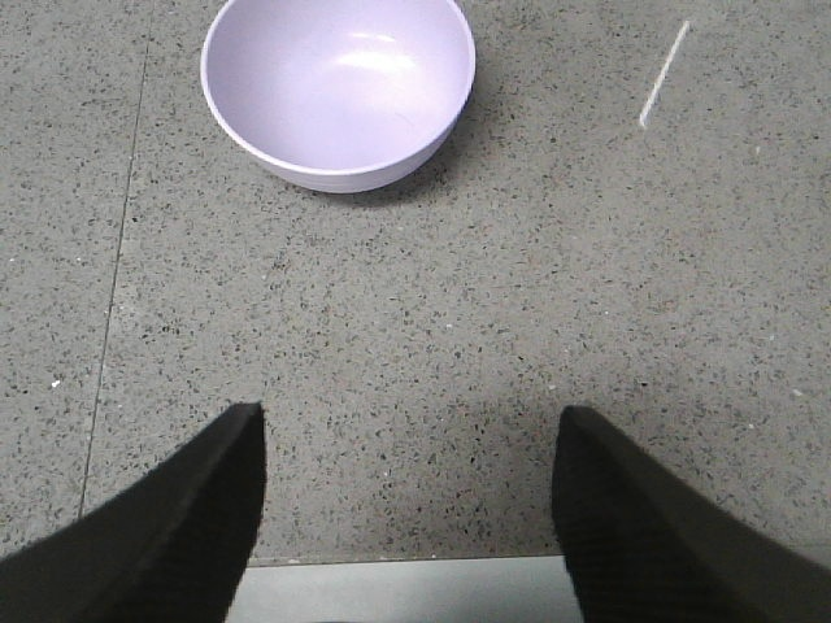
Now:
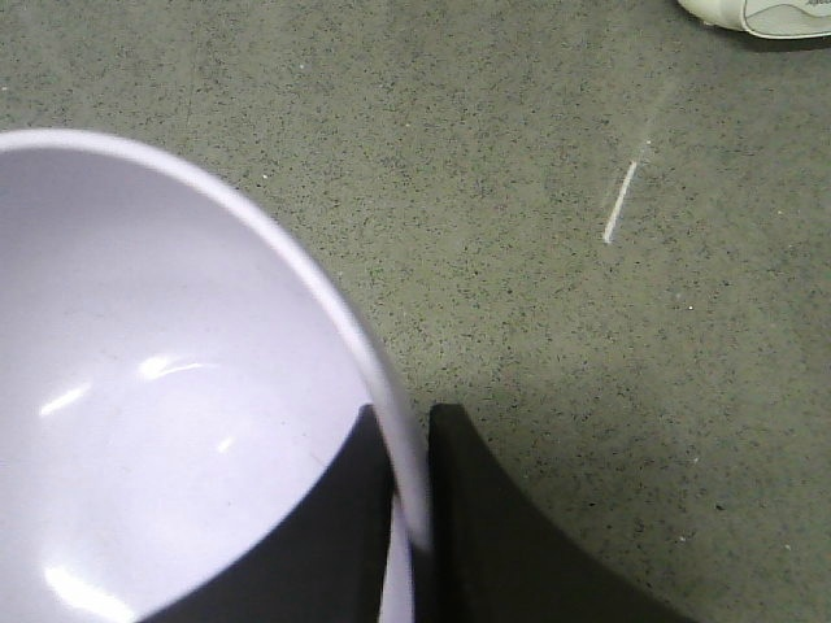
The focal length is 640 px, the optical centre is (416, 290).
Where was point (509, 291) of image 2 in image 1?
[553, 139]
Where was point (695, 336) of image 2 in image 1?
[775, 197]
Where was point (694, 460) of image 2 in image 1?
[768, 337]
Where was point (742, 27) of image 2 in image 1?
out of view
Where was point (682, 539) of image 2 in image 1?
[750, 426]
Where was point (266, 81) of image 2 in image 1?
out of view
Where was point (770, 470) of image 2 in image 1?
out of view
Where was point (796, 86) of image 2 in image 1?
out of view
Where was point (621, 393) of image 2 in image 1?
[684, 260]
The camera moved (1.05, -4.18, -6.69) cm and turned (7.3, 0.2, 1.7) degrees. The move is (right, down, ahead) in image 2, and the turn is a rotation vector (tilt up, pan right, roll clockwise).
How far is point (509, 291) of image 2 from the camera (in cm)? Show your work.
Match in image 1: (553, 139)
Lens distortion: small
With the camera's turn undone = (553, 139) rotated by (-7.3, -0.2, -1.7) degrees = (544, 219)
Shift in y = 219 - 291 = -72 px
Pixels from centre = 219 - 290 = -71 px
Depth = (focal length · move down - pixels from centre · move ahead) / shift = (640 · (-4.18) - (-71) · (-6.69)) / (-72) = (-2675.2 - 474.99) / (-72) = -3150.19 / (-72) = 43.8 cm
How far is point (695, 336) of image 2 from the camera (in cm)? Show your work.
Match in image 1: (775, 197)
Lens distortion: small
With the camera's turn undone = (775, 197) rotated by (-7.3, -0.2, -1.7) degrees = (766, 269)
Shift in x = 766 - 695 = 71 px
Pixels from centre = 766 - 416 = 350 px
Depth = (focal length · move right - pixels from centre · move ahead) / shift = (640 · 1.05 - 350 · (-6.69)) / 71 = (672 - (-2341.5)) / 71 = 3013.5 / 71 = 42.4 cm
